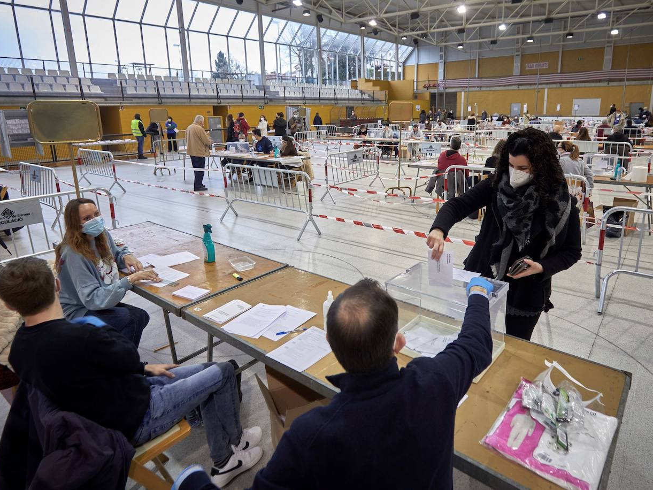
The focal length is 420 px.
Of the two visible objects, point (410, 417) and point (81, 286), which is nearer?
point (410, 417)

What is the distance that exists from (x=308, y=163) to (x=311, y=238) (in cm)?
358

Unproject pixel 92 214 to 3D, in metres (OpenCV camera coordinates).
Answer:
(-1.65, -0.22, 2.93)

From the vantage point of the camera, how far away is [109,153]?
33.2 feet

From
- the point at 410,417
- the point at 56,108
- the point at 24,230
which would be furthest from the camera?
the point at 24,230

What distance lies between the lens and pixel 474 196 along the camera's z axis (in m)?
2.53

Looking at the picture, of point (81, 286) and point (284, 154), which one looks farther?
point (284, 154)

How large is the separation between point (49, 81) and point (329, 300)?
2114 cm

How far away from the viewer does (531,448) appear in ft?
4.82

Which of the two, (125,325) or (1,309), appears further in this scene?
(125,325)

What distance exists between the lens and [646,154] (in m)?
11.7

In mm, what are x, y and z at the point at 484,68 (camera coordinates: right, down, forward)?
(13459, -15033, 35536)

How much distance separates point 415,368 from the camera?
45.5 inches

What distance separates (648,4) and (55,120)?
27113mm

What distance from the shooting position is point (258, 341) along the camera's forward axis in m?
2.27

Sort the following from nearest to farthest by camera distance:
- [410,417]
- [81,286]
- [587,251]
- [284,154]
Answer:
[410,417]
[81,286]
[587,251]
[284,154]

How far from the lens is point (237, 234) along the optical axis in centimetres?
697

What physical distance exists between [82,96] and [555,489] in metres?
20.9

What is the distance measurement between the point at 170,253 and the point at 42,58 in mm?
20771

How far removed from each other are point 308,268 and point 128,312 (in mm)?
2595

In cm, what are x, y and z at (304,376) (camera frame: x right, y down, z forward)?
(-10, 61, 194)

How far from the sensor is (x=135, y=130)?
1650cm

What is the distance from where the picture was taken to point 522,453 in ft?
4.75
